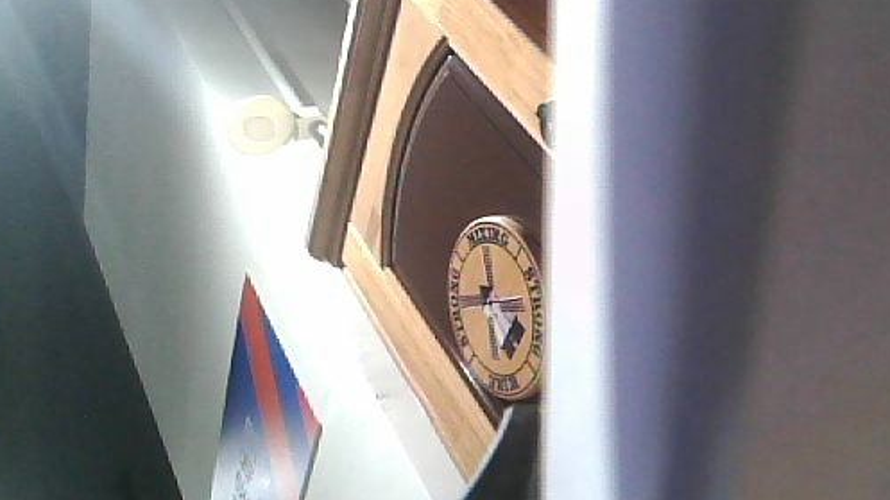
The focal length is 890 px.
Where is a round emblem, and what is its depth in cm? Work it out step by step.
Pixel: (495, 275)
Edge pixels: (496, 217), (496, 396)
Apparent size = 396 − 217 = 179 px
Physical size ≈ 15.5 cm
Distance = focal length × physical size / apparent size = 890 × 15.5 / 179 = 77.1 cm
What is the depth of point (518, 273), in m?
0.715
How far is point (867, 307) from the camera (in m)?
0.304
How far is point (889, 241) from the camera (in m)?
0.304
